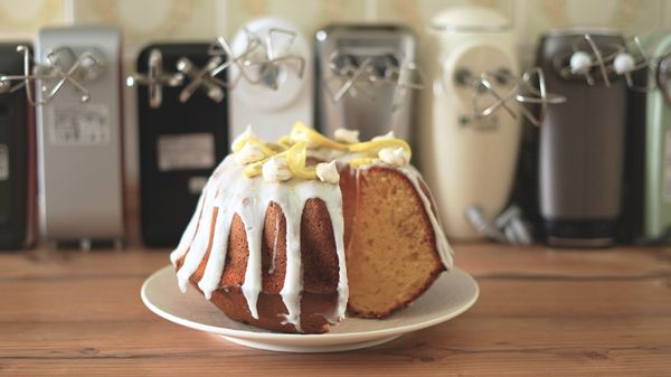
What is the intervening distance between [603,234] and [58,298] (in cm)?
72

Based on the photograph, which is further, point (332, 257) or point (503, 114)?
point (503, 114)

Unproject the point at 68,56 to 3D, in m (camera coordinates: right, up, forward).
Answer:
(-0.33, 0.16, 1.15)

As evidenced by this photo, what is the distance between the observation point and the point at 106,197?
1188 mm

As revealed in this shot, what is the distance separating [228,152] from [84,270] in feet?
0.79

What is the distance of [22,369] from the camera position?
77 centimetres

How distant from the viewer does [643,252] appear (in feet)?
4.08

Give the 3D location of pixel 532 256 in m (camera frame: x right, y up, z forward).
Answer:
(0.26, -0.09, 1.21)

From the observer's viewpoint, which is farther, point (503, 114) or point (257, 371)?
point (503, 114)

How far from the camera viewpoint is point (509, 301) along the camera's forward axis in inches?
38.6

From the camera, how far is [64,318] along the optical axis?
3.00 ft

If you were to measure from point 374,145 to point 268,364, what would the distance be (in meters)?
0.23

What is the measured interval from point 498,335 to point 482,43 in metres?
0.50

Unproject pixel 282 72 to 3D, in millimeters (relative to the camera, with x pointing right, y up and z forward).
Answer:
(-69, 151, 1195)

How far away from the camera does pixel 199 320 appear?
819 mm

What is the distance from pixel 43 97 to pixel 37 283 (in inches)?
8.6

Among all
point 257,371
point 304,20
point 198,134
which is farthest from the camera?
point 304,20

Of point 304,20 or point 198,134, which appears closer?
point 198,134

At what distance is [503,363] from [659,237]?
1.86ft

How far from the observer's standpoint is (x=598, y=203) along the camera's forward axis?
49.1 inches

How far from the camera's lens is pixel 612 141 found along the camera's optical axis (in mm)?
1243

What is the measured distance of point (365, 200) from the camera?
837 millimetres

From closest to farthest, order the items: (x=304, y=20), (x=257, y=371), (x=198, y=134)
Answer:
(x=257, y=371) → (x=198, y=134) → (x=304, y=20)
